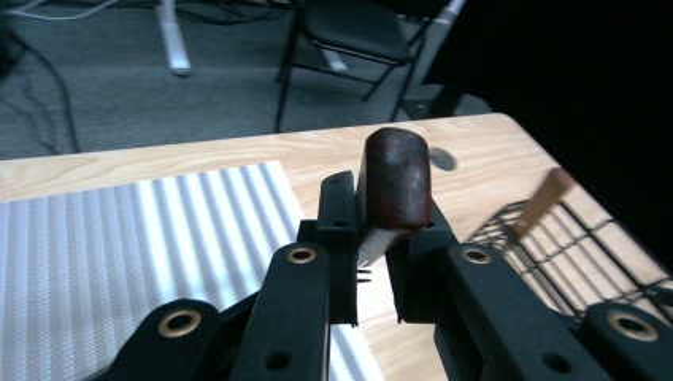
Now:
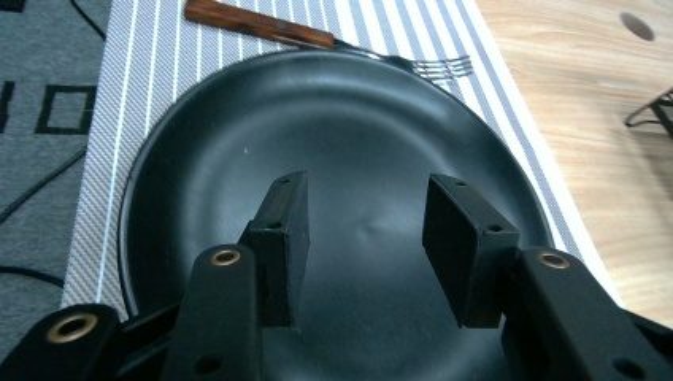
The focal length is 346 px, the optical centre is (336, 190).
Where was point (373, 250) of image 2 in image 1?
out of view
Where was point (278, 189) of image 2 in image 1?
on the gripper
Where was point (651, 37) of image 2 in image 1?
[453, 165]
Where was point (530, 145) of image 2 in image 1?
[345, 339]
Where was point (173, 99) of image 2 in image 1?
out of view
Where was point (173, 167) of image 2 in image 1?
out of view
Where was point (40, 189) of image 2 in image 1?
out of view
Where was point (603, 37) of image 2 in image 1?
hidden
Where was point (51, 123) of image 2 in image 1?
out of view
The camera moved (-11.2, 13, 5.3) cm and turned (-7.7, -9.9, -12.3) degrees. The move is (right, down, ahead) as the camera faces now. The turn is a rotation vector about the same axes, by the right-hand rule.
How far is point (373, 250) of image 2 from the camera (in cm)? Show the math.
Same point in image 1: out of view, so can't triangulate
Estimated depth ≈ 18.1 cm
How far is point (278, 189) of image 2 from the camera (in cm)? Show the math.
Same point in image 1: it moves with the camera, so can't triangulate
Estimated depth ≈ 9.6 cm
